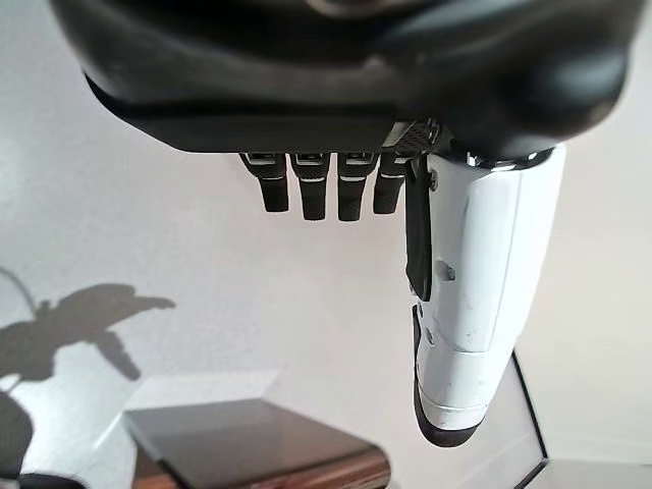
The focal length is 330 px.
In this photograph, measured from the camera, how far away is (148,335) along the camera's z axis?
25.07 inches

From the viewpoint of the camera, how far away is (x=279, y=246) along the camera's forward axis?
0.881 metres

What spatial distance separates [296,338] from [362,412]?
1.007ft

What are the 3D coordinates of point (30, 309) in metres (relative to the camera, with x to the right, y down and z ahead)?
(-0.497, 0.113, 0.533)

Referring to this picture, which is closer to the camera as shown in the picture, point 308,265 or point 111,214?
point 111,214

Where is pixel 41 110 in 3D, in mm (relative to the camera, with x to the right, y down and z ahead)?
(-539, -236, 600)

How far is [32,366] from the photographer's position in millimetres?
518

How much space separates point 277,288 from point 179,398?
1.033ft

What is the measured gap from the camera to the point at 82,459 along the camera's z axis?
530 millimetres

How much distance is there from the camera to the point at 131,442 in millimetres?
581

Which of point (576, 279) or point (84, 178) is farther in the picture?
point (576, 279)

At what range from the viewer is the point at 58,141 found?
0.609 m

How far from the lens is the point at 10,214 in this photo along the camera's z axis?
542 mm

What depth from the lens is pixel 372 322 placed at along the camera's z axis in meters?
1.044

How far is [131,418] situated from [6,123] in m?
0.559

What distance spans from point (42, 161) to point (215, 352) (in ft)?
1.588

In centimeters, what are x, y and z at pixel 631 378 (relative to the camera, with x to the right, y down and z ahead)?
(97.2, 45.7, 107.6)

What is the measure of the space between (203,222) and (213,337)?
258 mm

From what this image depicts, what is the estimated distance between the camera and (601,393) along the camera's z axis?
3.757 ft

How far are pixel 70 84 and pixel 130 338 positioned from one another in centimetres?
50.8

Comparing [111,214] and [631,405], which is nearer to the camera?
[111,214]
